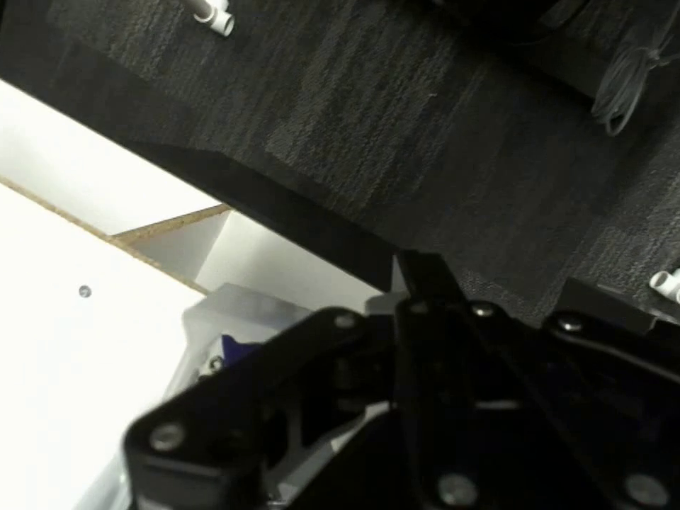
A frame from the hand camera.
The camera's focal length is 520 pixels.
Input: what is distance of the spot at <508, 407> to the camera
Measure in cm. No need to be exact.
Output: 10 centimetres
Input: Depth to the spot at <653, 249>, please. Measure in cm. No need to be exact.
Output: 108 centimetres
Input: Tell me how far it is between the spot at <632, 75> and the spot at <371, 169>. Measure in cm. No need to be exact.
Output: 53 centimetres
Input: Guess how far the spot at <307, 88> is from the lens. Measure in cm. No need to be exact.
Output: 104 centimetres
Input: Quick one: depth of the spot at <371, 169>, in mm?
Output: 1065 millimetres
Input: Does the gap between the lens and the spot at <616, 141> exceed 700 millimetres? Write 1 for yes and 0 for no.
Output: 1
